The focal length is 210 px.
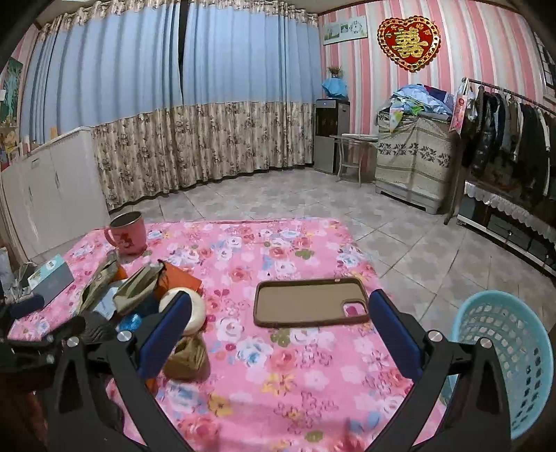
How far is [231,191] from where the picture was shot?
213.2cm

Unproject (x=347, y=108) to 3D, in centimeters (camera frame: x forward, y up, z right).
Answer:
(238.0, 156.4, 89.9)

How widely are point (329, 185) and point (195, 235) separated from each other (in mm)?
2045

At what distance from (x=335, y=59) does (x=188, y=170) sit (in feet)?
8.126

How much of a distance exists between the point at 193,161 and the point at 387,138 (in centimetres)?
204.3

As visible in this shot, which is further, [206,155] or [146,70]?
[206,155]

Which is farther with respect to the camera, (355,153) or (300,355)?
(355,153)

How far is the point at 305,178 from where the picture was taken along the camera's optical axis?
99.49 inches

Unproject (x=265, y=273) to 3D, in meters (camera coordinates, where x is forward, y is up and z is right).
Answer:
(0.319, -0.068, -0.020)

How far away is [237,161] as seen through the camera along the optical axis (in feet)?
8.171

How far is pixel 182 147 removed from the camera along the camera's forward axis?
1991 mm

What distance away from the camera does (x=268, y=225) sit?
451mm

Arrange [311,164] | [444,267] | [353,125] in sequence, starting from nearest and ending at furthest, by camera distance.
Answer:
[444,267], [353,125], [311,164]

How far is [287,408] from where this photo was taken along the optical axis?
0.136m

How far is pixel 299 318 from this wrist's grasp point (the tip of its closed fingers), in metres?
0.135

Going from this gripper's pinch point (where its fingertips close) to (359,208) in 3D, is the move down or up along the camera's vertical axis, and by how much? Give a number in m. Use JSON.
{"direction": "up", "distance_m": 0.202}

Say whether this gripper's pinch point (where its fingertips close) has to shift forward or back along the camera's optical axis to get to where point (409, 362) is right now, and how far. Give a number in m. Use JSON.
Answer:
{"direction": "back", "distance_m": 0.071}

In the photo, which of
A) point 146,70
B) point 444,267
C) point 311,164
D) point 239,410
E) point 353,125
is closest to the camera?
point 239,410

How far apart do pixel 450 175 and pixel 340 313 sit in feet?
6.612

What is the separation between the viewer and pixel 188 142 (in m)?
2.014

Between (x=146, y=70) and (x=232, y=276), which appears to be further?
(x=146, y=70)

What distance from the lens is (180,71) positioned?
1.641 m

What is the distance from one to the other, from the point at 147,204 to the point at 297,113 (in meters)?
2.170

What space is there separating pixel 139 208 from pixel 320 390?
226.3 cm

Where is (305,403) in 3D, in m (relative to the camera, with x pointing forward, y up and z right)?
(0.141, -0.155, 0.024)

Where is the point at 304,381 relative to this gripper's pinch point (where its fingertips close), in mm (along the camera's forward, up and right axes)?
(34, -109, 24)

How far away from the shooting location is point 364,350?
195 mm
